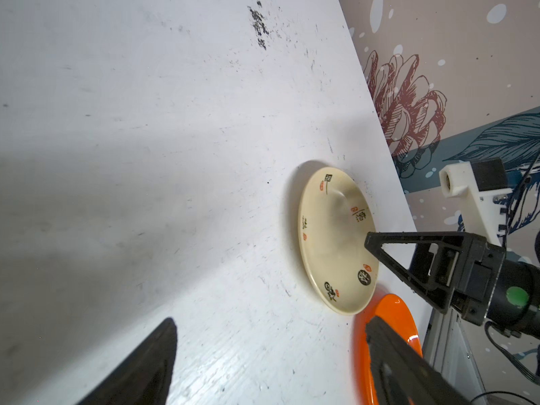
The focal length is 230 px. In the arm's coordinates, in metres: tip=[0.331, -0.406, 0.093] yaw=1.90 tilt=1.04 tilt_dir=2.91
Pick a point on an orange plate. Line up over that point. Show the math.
Orange plate: pixel (390, 308)
Going straight down, the gripper lands at: (192, 312)
Error right in the picture: about 0.256 m
Error up in the picture: about -0.010 m
Picture right, in the arm's axes = (cos(yaw), sin(yaw)) = (cos(1.90), sin(1.90)) = (-0.323, 0.946)
Picture up, in the arm's axes = (-sin(yaw), cos(yaw)) = (-0.946, -0.323)
Move = error right * picture right + error up * picture up = 0.256 * (-0.323, 0.946) + (-0.010) * (-0.946, -0.323) = (-0.073, 0.245) m
Target = tip + move = (0.331, -0.406) + (-0.073, 0.245) = (0.258, -0.161) m
Length of the move = sqrt((-0.073)^2 + 0.245^2) = 0.256 m
Lined up before moving (within 0.02 m)? 0.256 >= 0.02, so no
